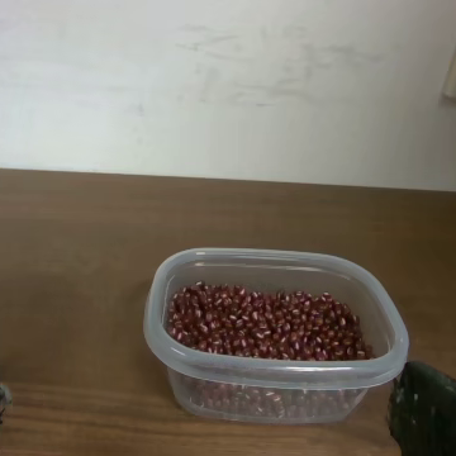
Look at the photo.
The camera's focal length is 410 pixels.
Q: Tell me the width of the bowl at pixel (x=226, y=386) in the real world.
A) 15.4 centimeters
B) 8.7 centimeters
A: A)
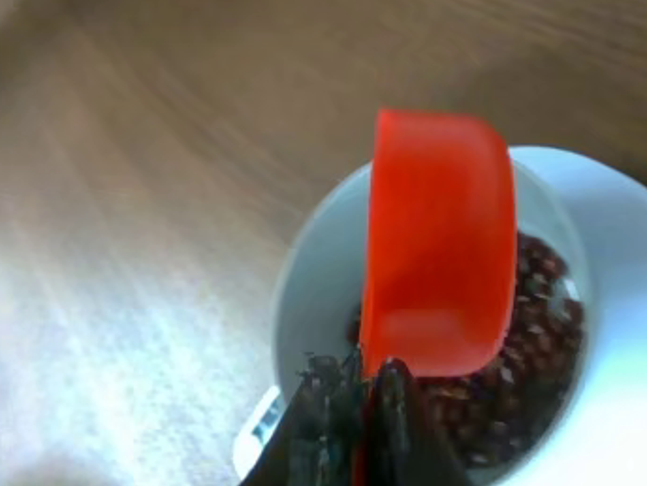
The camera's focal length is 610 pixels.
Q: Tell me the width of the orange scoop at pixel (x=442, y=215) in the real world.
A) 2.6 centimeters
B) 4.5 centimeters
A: A)
